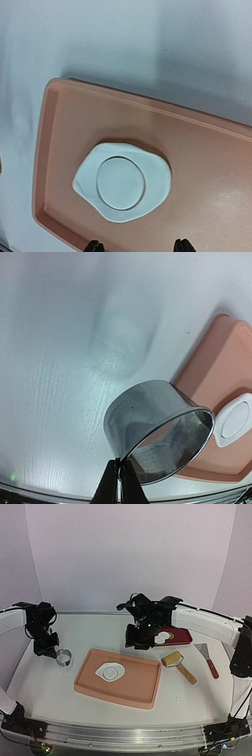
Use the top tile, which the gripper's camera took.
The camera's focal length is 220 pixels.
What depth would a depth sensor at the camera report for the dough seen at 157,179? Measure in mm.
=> Approx. 240 millimeters
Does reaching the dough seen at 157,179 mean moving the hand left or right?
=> Right
